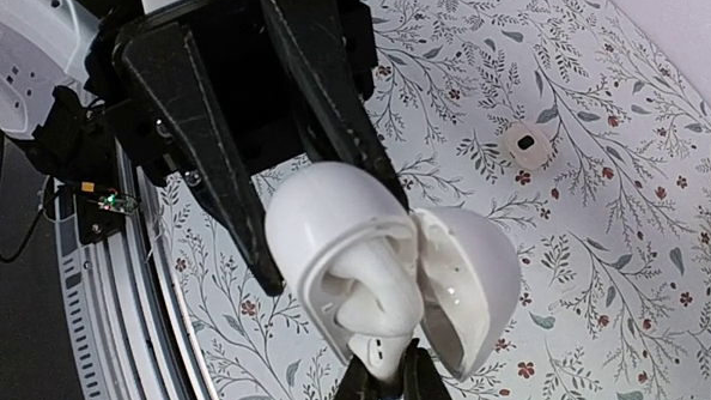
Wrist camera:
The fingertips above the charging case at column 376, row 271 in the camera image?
No.

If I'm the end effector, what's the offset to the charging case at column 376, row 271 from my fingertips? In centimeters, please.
Left by 0 cm, then up by 4 cm, then back by 1 cm.

